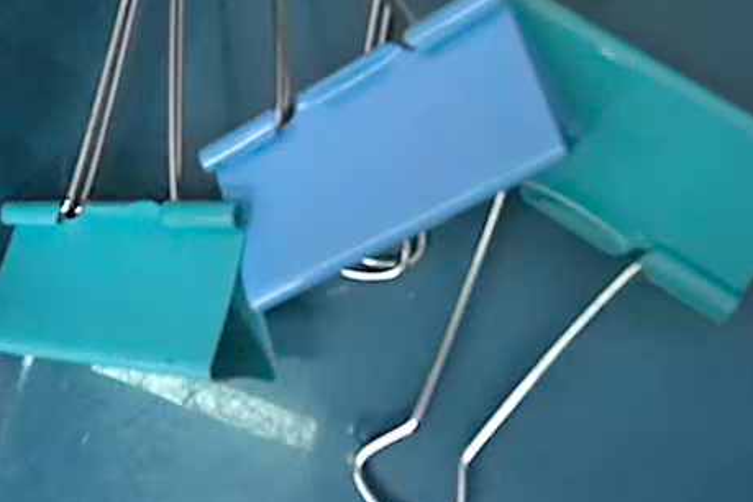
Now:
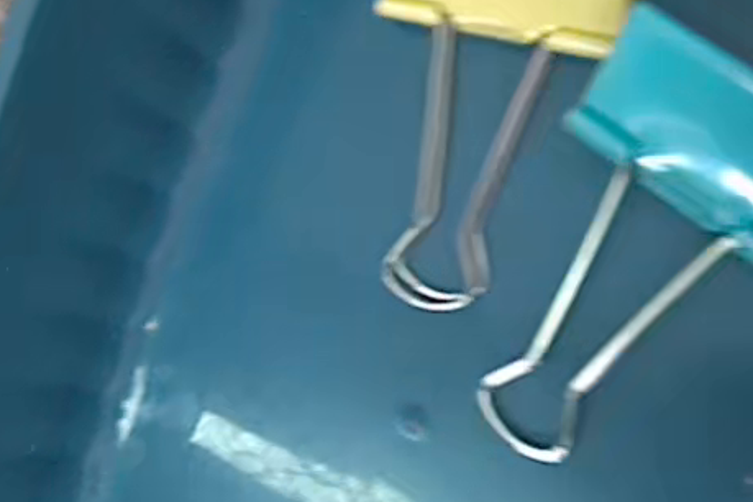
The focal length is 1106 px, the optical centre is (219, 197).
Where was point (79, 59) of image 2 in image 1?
out of view
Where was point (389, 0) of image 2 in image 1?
out of view
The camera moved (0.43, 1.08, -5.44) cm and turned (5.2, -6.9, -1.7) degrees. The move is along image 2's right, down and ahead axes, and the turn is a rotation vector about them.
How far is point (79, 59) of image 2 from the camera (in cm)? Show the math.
In image 1: out of view, so can't triangulate
Depth by eye ≈ 22.0 cm
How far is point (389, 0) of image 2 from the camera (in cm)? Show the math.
In image 1: out of view, so can't triangulate
Depth by eye ≈ 23.9 cm
